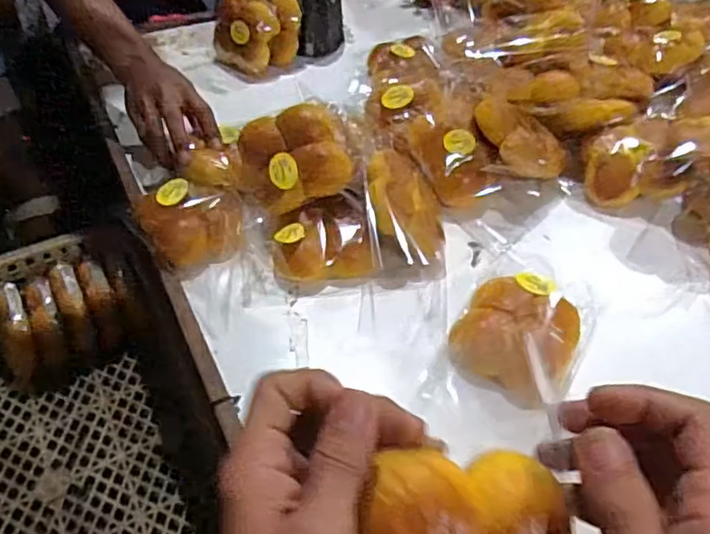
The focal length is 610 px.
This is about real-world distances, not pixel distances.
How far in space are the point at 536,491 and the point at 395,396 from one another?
31.5 centimetres

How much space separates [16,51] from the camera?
38.66 inches

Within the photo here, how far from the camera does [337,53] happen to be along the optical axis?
96.5 centimetres

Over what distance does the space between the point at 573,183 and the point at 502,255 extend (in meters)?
0.157

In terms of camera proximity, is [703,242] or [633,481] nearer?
[633,481]

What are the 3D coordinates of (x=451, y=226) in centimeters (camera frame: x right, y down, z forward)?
(10.9, -4.6, 68.9)

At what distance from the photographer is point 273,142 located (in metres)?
0.651

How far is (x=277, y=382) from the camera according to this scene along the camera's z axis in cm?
25.2

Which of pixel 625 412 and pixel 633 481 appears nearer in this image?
pixel 633 481

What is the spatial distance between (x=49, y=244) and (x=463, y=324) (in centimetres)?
60.8

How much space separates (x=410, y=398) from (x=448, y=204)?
24.5 centimetres

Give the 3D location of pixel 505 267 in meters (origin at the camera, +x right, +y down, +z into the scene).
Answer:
(0.161, 0.000, 0.653)

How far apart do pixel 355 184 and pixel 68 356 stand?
19.23 inches

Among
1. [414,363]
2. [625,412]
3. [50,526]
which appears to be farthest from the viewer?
[50,526]

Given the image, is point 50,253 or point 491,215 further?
point 50,253

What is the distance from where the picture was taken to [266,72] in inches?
35.45

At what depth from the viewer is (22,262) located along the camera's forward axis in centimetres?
85.0

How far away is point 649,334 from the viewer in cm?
61.9

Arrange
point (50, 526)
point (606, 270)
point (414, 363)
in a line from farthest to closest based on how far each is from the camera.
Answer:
point (50, 526), point (606, 270), point (414, 363)

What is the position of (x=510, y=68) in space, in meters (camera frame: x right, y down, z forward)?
(0.195, -0.249, 0.769)

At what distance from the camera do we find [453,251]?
0.666 meters

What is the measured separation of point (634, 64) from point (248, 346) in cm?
63.5

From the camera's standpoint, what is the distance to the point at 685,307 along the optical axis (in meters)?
0.633
